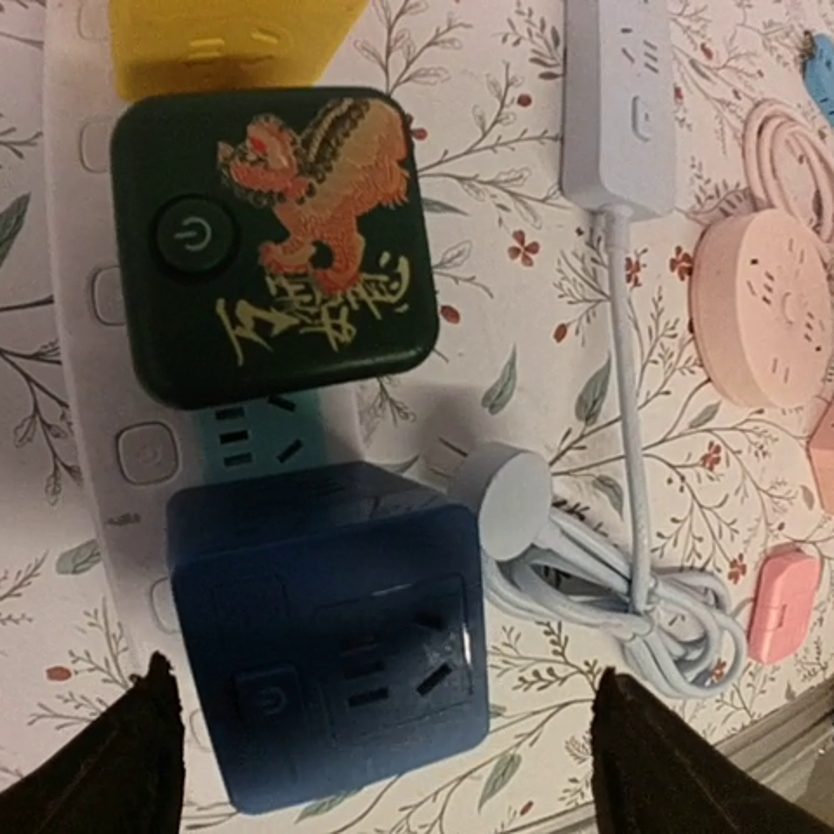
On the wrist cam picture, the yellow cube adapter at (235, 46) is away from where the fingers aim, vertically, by 114 mm up.
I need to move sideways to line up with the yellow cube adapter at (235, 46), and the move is 37 mm left.
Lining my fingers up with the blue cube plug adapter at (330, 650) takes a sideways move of 11 mm left.
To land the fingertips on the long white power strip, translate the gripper 75 mm left, 29 mm up and 64 mm forward.
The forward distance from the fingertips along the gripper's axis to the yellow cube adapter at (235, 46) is 84 mm.
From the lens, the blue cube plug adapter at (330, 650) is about 103 mm away.
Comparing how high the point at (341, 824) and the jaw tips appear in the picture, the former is lower.
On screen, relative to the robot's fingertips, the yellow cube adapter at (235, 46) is higher.
